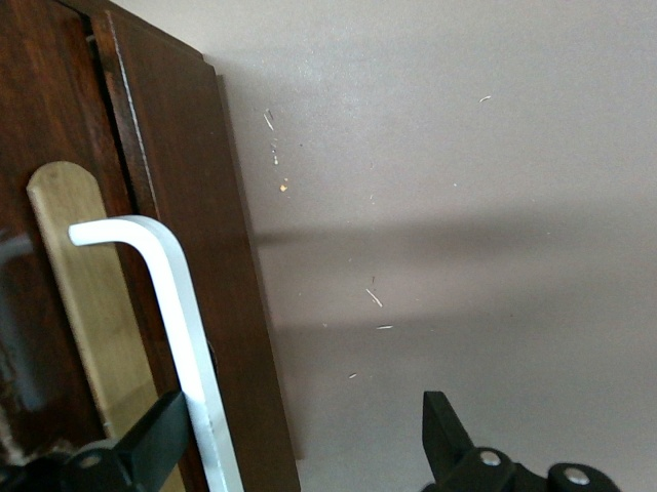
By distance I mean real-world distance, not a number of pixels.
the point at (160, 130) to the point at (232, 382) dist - 137 millimeters
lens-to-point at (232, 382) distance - 221 millimeters
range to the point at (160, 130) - 182 millimeters
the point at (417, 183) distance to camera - 262 millimeters
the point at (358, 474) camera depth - 323 millimeters
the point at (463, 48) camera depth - 239 millimeters
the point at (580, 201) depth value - 252 millimeters
